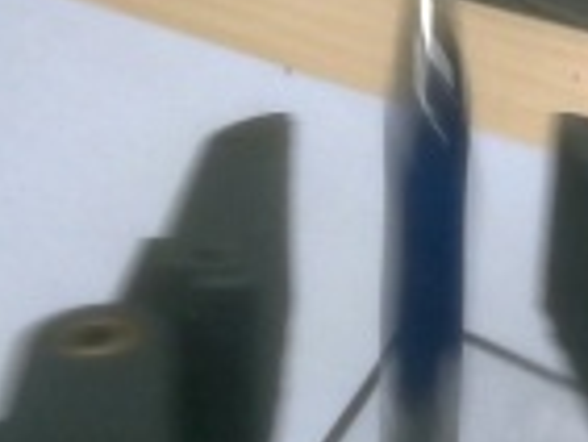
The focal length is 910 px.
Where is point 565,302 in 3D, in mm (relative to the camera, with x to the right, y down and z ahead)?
(29, 8, 96)

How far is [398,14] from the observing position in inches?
15.91

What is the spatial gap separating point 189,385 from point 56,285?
225 millimetres

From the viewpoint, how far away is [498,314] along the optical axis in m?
0.268

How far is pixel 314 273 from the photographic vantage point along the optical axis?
0.933 ft

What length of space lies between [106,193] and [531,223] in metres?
0.143

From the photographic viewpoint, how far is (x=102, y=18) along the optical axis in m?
0.385

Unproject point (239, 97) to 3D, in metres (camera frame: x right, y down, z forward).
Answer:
(-0.020, -0.047, 0.343)

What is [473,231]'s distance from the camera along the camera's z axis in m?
0.289

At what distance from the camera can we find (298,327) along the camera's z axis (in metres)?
0.272

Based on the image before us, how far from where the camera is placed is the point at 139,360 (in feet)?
0.221

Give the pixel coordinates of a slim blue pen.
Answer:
(427, 252)

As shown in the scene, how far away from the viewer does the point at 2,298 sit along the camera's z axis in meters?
0.290

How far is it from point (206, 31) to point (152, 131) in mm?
89
